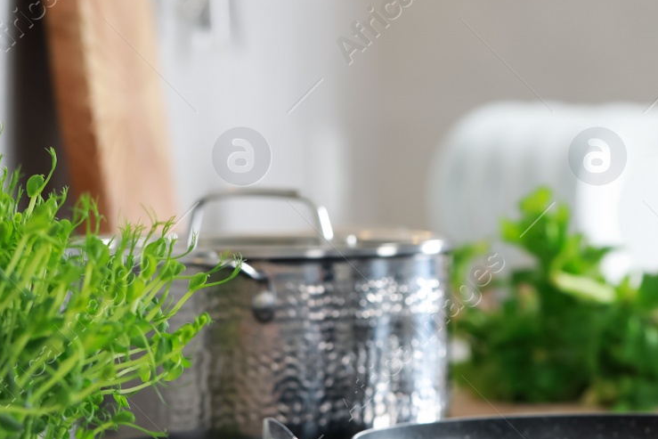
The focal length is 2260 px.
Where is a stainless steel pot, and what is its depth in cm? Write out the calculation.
Location: (306, 335)
Edges: (133, 397), (446, 289)
Span in pixels = √((446 - 133)² + (397 - 289)²) = 331 px
Physical span ≈ 17.8 cm
Distance from the camera = focal length · physical span / span in pixels = 2260 · 17.8 / 331 = 121.5 cm
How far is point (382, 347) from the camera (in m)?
1.233
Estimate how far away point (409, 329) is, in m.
1.251
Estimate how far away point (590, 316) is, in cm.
168.8
